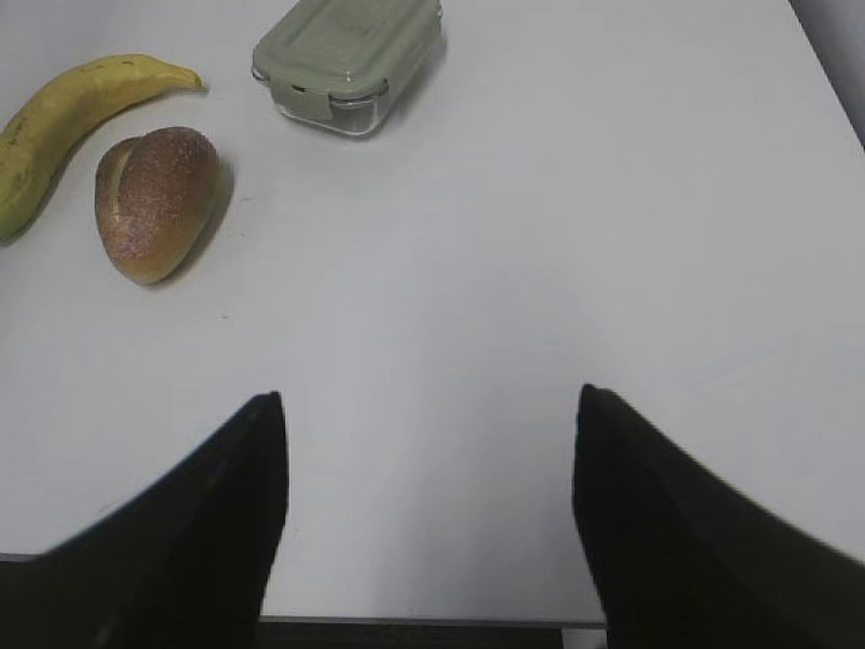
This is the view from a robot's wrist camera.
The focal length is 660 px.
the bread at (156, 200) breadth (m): 0.071
